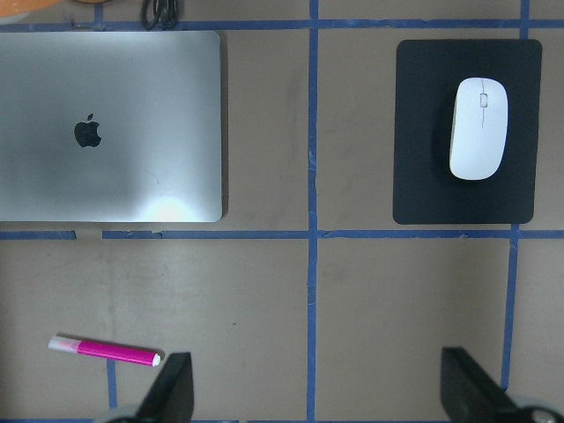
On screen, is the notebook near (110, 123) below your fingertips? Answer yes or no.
No
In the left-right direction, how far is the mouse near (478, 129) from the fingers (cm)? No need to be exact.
20 cm right
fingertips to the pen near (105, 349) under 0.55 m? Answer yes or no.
Yes
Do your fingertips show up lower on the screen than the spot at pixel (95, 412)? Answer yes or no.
No
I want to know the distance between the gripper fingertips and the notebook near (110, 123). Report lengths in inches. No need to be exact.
16 in
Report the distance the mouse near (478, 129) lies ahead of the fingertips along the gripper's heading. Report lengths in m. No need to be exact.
0.29 m
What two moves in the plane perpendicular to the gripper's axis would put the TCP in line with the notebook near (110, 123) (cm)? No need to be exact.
21 cm left, 12 cm up
